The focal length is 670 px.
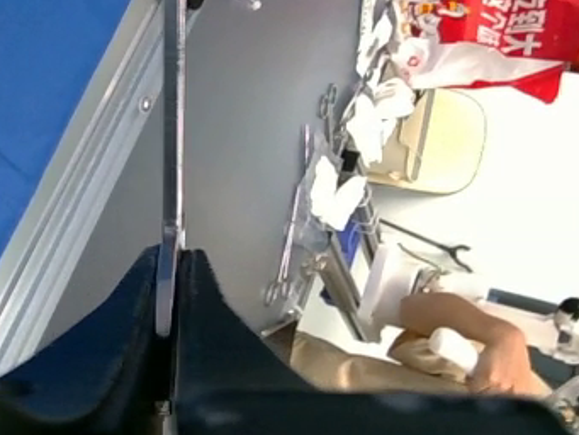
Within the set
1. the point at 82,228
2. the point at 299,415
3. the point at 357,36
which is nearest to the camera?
the point at 299,415

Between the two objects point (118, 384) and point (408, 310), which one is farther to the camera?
point (408, 310)

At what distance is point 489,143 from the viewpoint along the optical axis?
254.5cm

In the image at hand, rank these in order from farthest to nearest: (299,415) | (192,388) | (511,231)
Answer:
(511,231)
(192,388)
(299,415)

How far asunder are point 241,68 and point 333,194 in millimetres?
322

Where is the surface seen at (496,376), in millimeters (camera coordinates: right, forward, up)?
(267, 923, -206)

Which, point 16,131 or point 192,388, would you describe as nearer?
point 192,388

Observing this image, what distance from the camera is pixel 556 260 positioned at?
2.338 metres

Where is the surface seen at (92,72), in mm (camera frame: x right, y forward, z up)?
(-116, 381, 86)

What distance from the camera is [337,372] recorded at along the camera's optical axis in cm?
104.3

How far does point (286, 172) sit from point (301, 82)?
0.098m

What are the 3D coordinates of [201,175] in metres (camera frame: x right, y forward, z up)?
(-0.073, 0.548, 0.034)

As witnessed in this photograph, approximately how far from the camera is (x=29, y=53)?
330 mm

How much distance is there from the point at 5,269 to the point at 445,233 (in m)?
2.224

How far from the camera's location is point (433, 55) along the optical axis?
939 mm

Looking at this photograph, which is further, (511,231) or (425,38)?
(511,231)

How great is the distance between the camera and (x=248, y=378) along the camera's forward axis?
0.259ft

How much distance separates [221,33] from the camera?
0.525 metres

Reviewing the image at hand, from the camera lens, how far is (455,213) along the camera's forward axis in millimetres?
2477

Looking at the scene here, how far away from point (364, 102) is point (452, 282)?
0.375 meters

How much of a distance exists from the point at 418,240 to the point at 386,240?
4.363 feet

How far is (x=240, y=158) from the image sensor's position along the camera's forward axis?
61.3cm

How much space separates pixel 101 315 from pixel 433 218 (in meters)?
2.448
